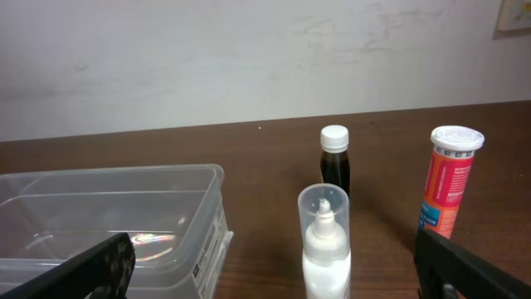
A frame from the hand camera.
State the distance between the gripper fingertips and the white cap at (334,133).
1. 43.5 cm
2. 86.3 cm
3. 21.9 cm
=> 3
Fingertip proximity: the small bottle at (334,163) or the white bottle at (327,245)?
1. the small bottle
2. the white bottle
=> 2
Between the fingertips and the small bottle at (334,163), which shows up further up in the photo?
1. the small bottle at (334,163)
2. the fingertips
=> 1
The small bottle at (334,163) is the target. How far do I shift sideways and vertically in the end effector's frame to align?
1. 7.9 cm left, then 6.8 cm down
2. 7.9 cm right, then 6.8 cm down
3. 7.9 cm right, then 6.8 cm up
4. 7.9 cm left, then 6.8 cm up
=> 2
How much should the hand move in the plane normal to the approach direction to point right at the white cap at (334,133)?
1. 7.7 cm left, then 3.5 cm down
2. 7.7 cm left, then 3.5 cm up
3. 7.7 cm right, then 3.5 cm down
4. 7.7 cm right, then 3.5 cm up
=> 3
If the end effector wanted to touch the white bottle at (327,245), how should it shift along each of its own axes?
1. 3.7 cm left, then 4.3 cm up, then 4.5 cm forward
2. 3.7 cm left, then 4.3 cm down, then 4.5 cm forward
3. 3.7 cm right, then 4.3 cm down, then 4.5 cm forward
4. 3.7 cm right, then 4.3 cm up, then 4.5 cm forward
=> 3
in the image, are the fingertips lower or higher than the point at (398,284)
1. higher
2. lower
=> 1
